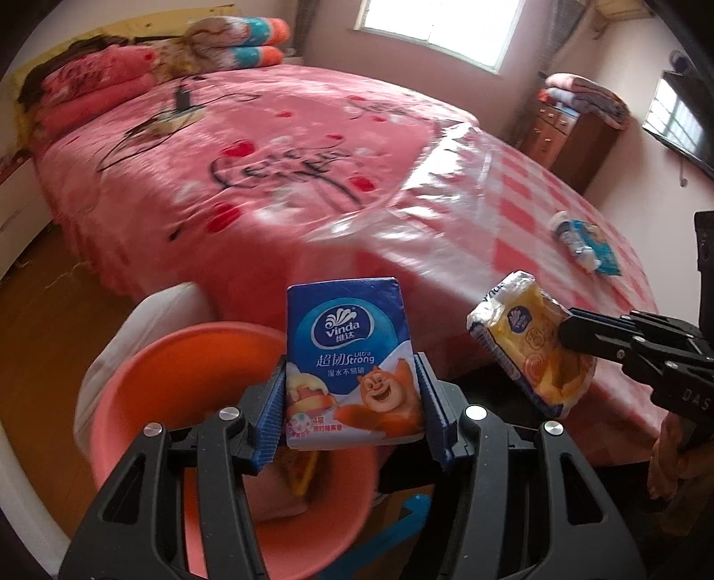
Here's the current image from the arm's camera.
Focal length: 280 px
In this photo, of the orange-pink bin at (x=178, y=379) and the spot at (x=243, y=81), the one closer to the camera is the orange-pink bin at (x=178, y=379).
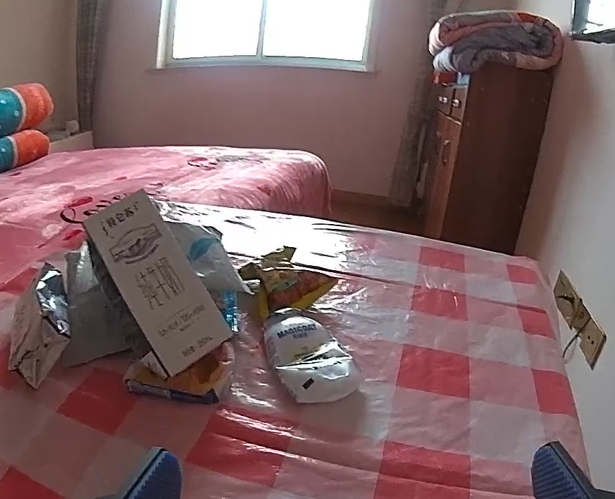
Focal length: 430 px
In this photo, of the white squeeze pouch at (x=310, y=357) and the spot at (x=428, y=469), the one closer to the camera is the spot at (x=428, y=469).
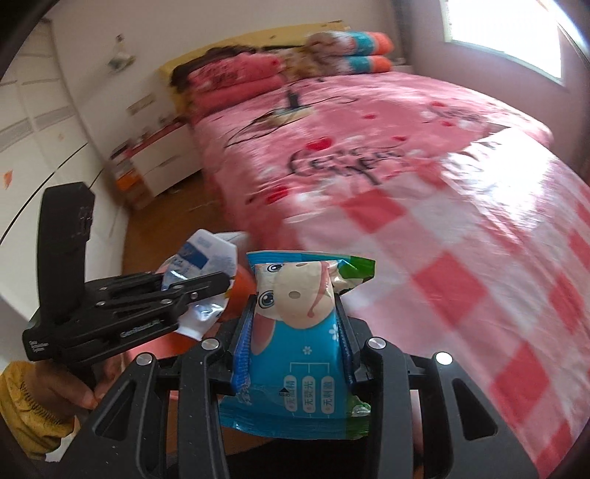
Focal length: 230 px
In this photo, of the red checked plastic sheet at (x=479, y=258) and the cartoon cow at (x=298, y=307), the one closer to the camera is the cartoon cow.
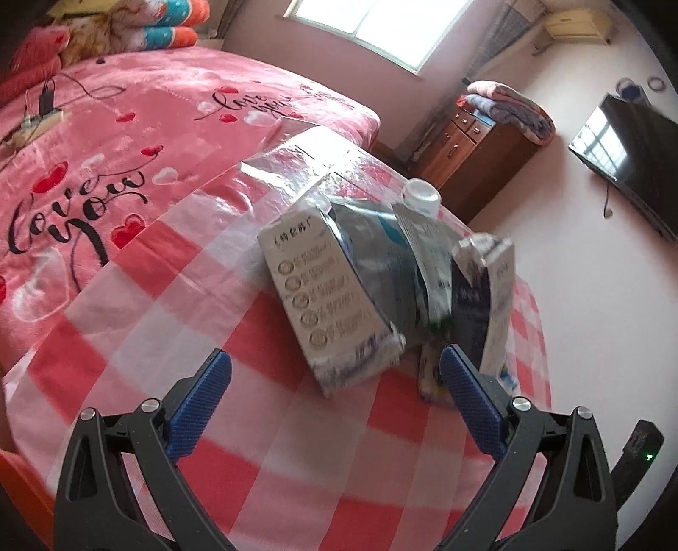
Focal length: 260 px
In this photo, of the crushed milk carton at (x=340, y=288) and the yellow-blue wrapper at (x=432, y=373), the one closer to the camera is the crushed milk carton.
